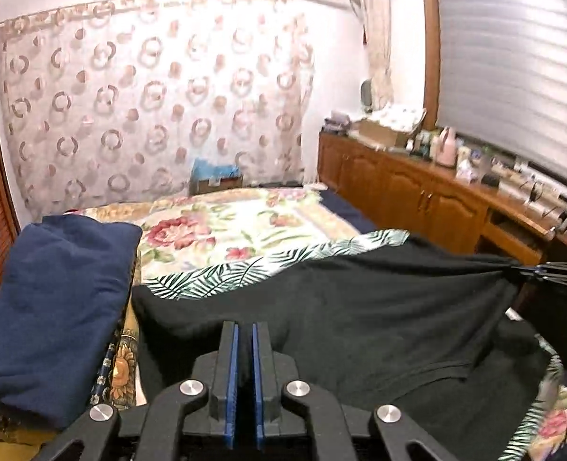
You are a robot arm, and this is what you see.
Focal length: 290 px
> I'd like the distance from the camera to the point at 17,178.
Close to 136cm.
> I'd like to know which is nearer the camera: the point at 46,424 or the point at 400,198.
The point at 46,424.
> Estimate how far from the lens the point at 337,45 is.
It's about 191cm away.
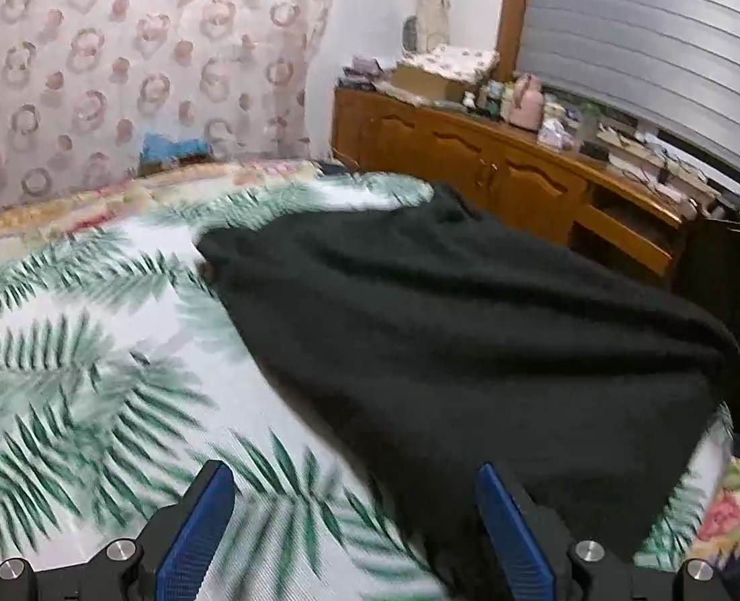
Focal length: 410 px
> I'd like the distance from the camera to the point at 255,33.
Close to 159cm.
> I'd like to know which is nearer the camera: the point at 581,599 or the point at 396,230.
The point at 581,599.
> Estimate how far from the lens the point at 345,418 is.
It's about 17cm away.
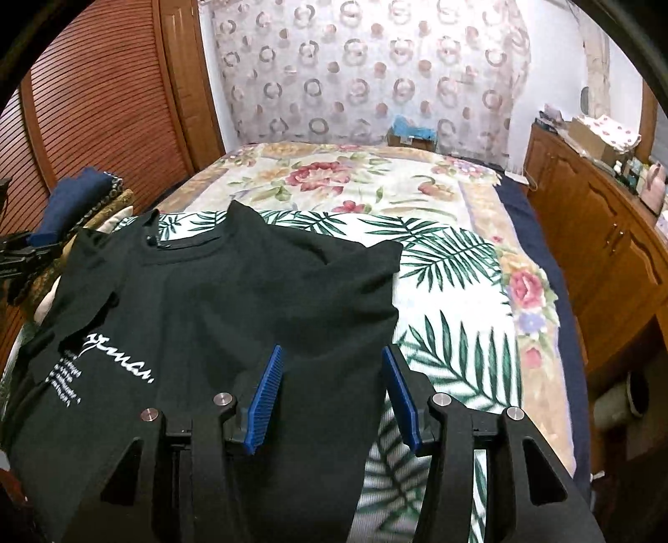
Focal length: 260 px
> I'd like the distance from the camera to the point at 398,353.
Close to 11cm.
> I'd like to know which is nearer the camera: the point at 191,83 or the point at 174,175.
The point at 174,175.
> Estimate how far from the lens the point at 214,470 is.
It's about 5cm away.
